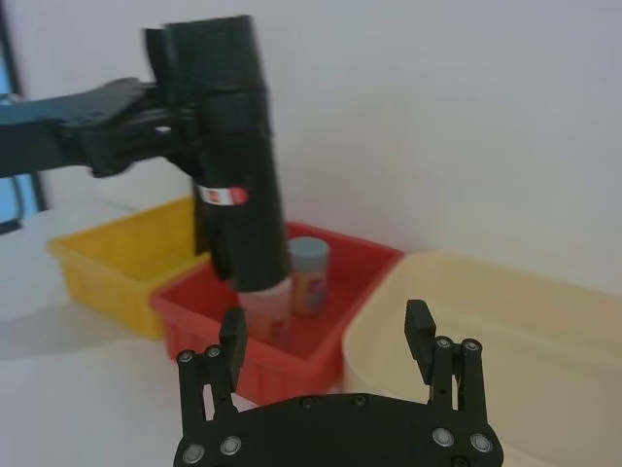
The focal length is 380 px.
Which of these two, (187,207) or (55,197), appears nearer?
(187,207)

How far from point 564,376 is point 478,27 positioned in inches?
13.95

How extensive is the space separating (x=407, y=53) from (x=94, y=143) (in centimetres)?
34.4

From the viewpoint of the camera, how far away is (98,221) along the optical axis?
65.7cm

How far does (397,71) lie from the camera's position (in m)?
0.42

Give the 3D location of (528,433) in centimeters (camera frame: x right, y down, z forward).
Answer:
(18.5, 17.1, 32.4)

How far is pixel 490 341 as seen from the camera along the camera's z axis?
0.42 meters

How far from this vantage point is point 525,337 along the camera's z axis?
1.397 ft

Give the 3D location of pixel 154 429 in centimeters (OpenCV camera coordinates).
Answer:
(-12.9, 15.9, 30.8)

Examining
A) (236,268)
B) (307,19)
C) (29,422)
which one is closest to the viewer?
(236,268)

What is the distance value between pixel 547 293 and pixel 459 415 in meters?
0.37

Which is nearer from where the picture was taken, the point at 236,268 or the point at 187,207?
the point at 236,268

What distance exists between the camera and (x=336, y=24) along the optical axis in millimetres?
428

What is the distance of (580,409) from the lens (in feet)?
1.14

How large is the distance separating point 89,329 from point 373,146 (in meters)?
0.38

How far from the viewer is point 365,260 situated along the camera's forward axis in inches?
19.00

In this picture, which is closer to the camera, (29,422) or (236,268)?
(236,268)

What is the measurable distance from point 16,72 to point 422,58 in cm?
81.7

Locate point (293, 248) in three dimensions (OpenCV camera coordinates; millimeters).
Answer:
(-22, 16, 427)

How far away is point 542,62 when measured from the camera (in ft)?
1.16

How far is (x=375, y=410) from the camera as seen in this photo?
0.359 feet

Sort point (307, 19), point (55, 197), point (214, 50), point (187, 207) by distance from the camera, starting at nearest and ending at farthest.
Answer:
point (214, 50) < point (307, 19) < point (187, 207) < point (55, 197)

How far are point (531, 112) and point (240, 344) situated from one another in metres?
0.36
